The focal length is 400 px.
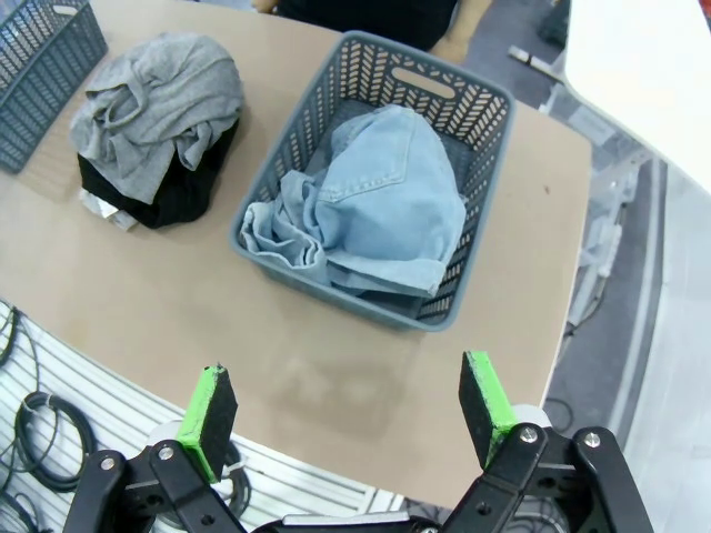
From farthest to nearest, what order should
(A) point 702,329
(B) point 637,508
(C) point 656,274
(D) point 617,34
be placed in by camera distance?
(C) point 656,274, (A) point 702,329, (D) point 617,34, (B) point 637,508

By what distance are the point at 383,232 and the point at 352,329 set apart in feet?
0.483

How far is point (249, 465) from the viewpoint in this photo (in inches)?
21.78

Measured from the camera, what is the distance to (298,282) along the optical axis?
1.419ft

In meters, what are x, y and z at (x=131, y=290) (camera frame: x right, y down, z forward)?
(-0.284, 0.014, 0.459)

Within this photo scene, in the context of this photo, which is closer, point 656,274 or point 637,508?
point 637,508

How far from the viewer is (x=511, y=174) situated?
1.766ft

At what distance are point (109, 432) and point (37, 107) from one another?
1.764ft

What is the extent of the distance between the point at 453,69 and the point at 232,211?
0.322 metres

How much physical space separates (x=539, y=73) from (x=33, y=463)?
2.322 metres

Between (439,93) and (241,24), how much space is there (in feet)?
1.193

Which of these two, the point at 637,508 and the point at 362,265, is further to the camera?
the point at 362,265

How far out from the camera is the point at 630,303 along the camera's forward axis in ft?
4.765

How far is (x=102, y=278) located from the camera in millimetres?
458

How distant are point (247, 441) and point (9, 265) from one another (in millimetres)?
458

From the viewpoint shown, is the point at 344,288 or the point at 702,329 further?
the point at 702,329

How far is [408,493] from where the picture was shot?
434mm

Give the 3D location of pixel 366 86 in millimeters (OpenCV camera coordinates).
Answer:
(13, -258, 501)

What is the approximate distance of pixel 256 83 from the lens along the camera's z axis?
53.7cm

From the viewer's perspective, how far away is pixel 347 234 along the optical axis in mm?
402

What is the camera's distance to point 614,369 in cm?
138.2

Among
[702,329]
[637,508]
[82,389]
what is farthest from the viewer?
[702,329]

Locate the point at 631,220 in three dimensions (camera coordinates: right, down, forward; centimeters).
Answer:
(126.3, -26.9, 154.6)
